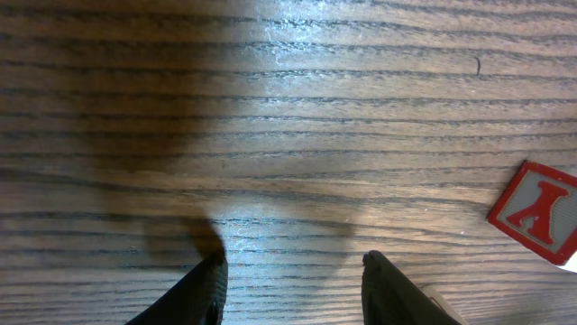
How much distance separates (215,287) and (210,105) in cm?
5.0

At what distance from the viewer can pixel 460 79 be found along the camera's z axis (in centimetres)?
9.3

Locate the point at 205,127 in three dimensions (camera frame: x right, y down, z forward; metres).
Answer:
(-0.023, -0.009, 0.078)

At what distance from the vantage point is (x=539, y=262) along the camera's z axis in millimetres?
146

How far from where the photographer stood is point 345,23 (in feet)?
0.255

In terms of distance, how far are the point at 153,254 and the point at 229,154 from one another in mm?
39

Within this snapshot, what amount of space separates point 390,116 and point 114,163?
8.0cm

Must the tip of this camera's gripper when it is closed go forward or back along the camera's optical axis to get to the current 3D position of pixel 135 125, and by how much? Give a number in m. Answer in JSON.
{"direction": "back", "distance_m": 0.021}

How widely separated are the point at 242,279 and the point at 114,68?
2.95 inches

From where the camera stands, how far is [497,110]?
0.335 ft

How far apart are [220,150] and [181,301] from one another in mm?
39

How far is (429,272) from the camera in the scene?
0.414 ft

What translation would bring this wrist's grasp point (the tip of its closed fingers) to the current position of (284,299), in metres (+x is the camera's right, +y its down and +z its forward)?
(-0.001, 0.018, 0.015)

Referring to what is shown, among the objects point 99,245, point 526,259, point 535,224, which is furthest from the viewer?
point 526,259

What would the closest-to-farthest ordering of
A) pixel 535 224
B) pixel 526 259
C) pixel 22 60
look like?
pixel 22 60
pixel 535 224
pixel 526 259

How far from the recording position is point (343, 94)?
0.279 ft

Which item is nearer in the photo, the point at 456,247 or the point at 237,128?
the point at 237,128

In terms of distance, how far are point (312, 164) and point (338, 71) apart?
2.8 centimetres

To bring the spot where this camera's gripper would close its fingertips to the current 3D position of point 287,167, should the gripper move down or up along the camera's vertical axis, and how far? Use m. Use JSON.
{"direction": "up", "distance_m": 0.032}

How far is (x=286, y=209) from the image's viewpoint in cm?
9.5

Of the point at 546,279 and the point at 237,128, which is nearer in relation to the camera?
the point at 237,128

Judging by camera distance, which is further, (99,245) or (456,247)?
(456,247)

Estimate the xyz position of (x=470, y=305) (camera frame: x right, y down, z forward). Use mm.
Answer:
(90, 71, 145)

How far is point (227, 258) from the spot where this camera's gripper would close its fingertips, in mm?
20

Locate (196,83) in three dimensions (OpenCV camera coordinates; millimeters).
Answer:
(-24, -20, 74)

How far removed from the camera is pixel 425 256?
0.399 feet

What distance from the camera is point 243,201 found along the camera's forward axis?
0.090 meters
